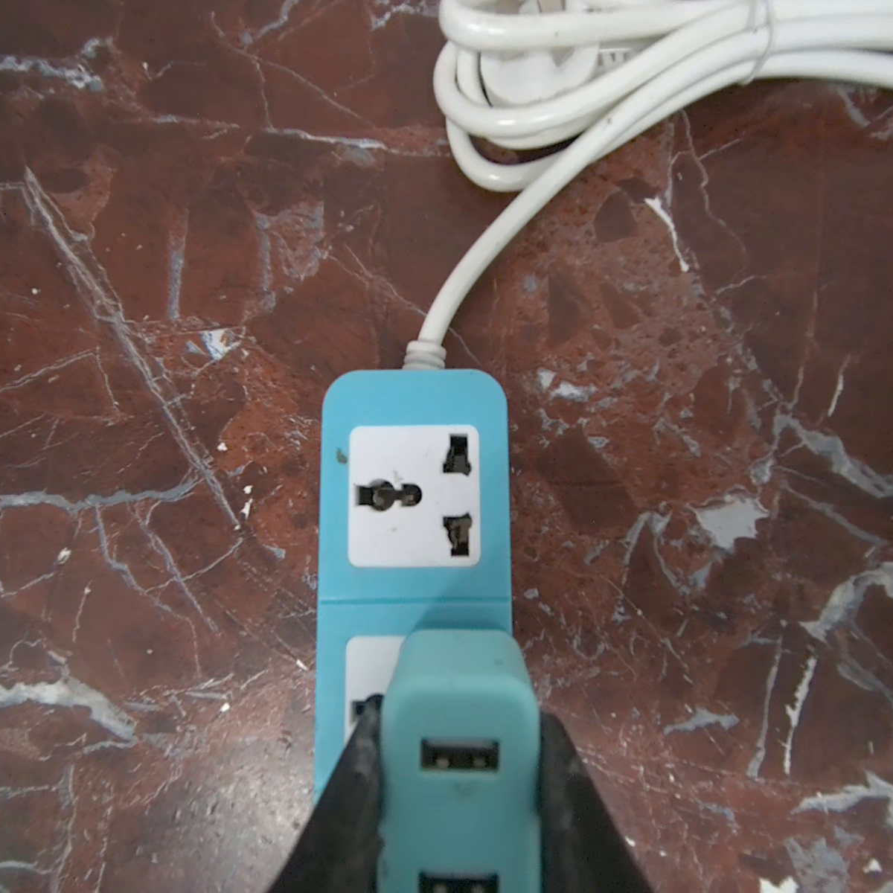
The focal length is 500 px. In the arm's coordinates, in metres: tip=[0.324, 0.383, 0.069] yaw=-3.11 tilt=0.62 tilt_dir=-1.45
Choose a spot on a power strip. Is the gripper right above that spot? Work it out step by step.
Power strip: at (413, 559)
Going straight down, the gripper lands at: (445, 737)
Offset right in the picture ≈ -0.010 m
Offset up in the picture ≈ 0.028 m
Picture right, in the arm's axes = (cos(yaw), sin(yaw)) = (cos(-3.11), sin(-3.11)) = (-1.000, -0.032)
Picture up, in the arm's axes = (-sin(yaw), cos(yaw)) = (0.032, -1.000)
Move = offset right * picture right + offset up * picture up = -0.010 * (-1.000, -0.032) + 0.028 * (0.032, -1.000) = (0.011, -0.028) m
Goal = tip + move = (0.324, 0.383) + (0.011, -0.028) = (0.335, 0.355) m
Length of the move = sqrt(0.011^2 + (-0.028)^2) = 0.030 m
Lined up (within 0.02 m)? 0.030 >= 0.02, so no
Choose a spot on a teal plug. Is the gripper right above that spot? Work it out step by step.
Teal plug: at (458, 711)
Going straight down, the gripper lands at: (445, 737)
Offset right in the picture ≈ 0.003 m
Offset up in the picture ≈ 0.008 m
Picture right, in the arm's axes = (cos(yaw), sin(yaw)) = (cos(-3.11), sin(-3.11)) = (-1.000, -0.032)
Picture up, in the arm's axes = (-sin(yaw), cos(yaw)) = (0.032, -1.000)
Move = offset right * picture right + offset up * picture up = 0.003 * (-1.000, -0.032) + 0.008 * (0.032, -1.000) = (-0.003, -0.008) m
Goal = tip + move = (0.324, 0.383) + (-0.003, -0.008) = (0.321, 0.375) m
Length of the move = sqrt((-0.003)^2 + (-0.008)^2) = 0.009 m
Lined up (within 0.02 m)? 0.009 < 0.02, so yes
